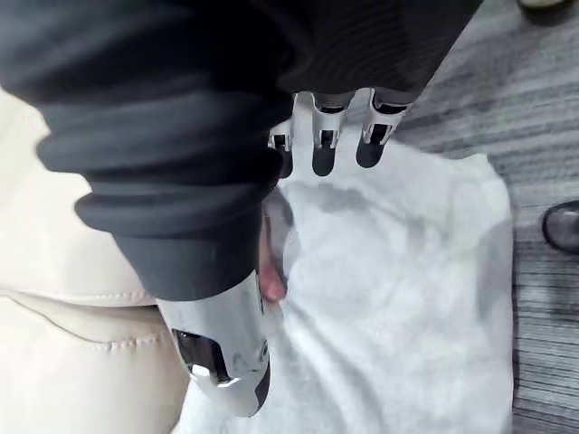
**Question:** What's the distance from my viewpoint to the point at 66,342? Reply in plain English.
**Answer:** 20 cm, roughly.

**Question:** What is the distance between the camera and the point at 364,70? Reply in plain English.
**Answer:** It's about 7 cm away.

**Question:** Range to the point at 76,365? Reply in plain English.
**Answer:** Approximately 20 cm.

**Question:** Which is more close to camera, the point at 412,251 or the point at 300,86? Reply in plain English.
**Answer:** The point at 300,86, I think.

